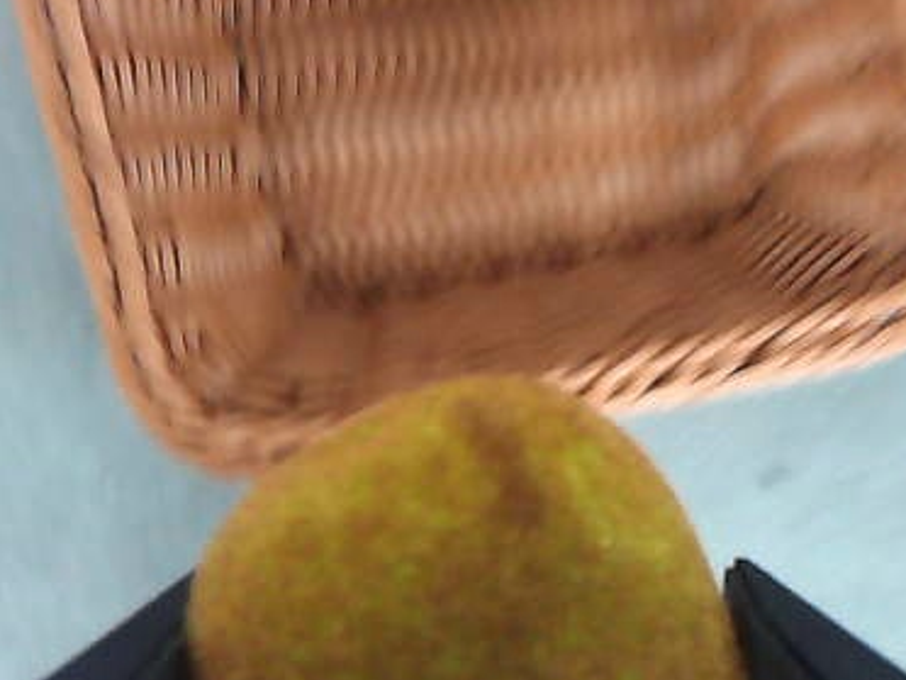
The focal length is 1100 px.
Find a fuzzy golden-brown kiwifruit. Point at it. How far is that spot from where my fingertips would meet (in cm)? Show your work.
Where the fingertips would meet: at (487, 596), depth ≈ 12.3 cm
Fuzzy golden-brown kiwifruit: at (476, 659), depth ≈ 9.9 cm
Ahead = object depth - fingertip depth = 9.9 - 12.3 = -2.4 cm
Right of the fingertips ≈ -0.1 cm
Down from the fingertips ≈ 0.0 cm
Straight-line distance = √(ahead² + right² + down²) = √((-2.4)² + (-0.1)² + 0.0²) = 2.4 cm
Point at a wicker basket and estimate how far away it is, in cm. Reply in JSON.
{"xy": [485, 113], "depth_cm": 29.2}
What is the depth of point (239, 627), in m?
0.101
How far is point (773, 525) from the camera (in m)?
0.309
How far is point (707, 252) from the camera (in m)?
0.287
